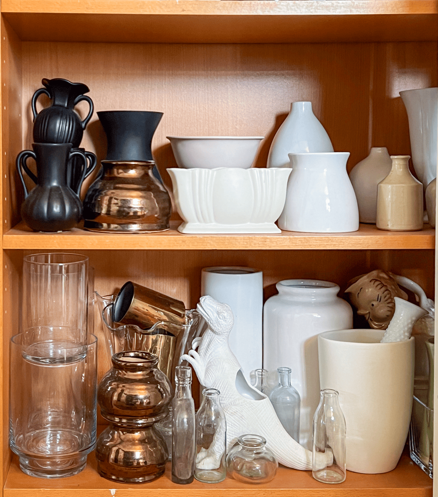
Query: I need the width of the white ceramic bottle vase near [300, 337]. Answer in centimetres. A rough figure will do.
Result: I'd say 13 centimetres.
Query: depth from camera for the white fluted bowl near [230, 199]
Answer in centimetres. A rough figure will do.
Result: Depth: 130 centimetres.
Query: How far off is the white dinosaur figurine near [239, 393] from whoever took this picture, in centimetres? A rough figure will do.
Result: 136 centimetres.
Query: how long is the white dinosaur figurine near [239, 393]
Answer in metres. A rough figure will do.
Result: Roughly 0.28 metres.
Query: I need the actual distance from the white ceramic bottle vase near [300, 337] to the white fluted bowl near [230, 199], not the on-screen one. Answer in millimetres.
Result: ~260 millimetres
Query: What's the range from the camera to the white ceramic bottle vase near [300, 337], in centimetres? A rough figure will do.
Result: About 141 centimetres.
